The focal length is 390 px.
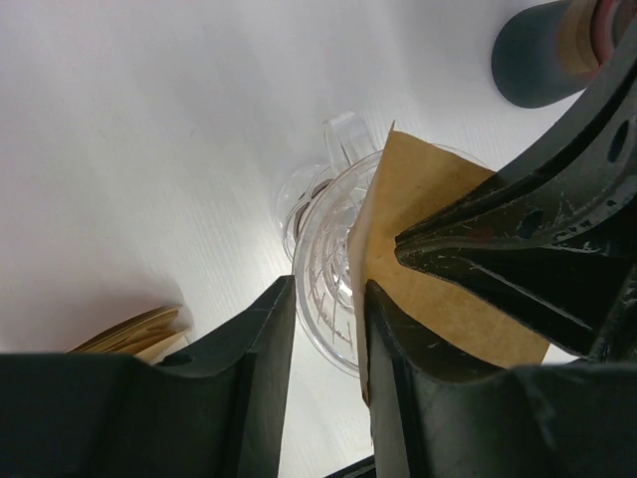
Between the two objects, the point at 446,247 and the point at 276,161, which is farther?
the point at 276,161

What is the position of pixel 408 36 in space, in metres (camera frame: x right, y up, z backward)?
(0.076, 0.182, -0.346)

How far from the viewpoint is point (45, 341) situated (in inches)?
13.30

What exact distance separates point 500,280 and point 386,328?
5.7 cm

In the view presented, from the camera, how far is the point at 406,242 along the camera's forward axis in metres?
0.156

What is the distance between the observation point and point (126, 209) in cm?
33.0

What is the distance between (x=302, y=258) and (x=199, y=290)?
0.223 metres

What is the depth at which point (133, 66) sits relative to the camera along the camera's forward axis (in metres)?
0.309

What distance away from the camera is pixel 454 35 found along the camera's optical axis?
1.161ft

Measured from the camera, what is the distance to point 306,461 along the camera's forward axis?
416 mm

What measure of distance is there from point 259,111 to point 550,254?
0.905 ft

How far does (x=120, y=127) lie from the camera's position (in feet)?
1.036

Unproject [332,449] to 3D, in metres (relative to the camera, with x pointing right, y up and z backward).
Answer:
(0.010, -0.228, -0.419)

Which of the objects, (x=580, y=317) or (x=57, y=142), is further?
(x=57, y=142)

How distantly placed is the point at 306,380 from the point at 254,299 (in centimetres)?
10.4

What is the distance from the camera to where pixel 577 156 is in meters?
0.089

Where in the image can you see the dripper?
(323,259)

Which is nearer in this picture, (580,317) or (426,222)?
(580,317)
